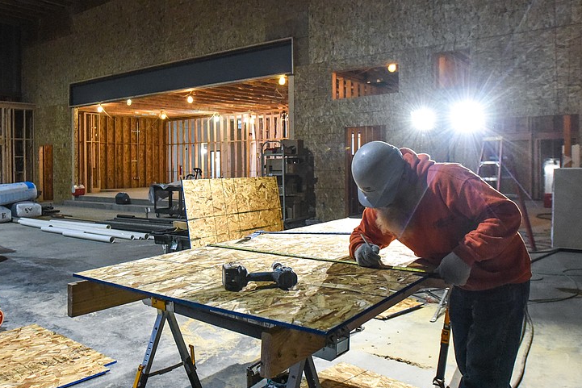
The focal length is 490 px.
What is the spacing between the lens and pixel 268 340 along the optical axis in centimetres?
186

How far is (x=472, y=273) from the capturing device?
2624 millimetres

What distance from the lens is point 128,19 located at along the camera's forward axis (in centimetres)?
1623

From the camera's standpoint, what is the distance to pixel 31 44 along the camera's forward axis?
20.0m

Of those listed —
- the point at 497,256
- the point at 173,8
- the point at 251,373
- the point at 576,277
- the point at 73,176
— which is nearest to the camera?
the point at 497,256

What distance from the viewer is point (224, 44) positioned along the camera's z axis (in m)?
13.7

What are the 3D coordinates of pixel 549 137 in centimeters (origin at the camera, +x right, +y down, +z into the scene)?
(796, -178, 1580)

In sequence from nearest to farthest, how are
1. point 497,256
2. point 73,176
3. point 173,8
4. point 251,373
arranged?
point 497,256, point 251,373, point 173,8, point 73,176

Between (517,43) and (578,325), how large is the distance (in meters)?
6.20

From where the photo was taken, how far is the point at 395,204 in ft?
8.94

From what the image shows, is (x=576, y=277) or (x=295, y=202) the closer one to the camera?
(x=576, y=277)

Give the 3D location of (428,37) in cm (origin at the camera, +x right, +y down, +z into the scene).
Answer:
(288, -333, 1051)

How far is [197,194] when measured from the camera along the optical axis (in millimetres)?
6485

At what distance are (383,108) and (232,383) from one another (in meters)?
8.39

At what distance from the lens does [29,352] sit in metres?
4.36

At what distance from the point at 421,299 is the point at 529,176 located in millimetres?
15449

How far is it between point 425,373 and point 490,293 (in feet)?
5.81

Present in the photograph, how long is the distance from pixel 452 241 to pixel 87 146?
69.2 feet

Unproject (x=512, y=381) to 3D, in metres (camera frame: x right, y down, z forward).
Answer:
(1.69, 1.43, 3.97)

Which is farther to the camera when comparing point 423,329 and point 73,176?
point 73,176

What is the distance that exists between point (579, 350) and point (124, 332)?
427 centimetres

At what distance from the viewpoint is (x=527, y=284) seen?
109 inches

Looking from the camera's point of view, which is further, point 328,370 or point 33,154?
point 33,154
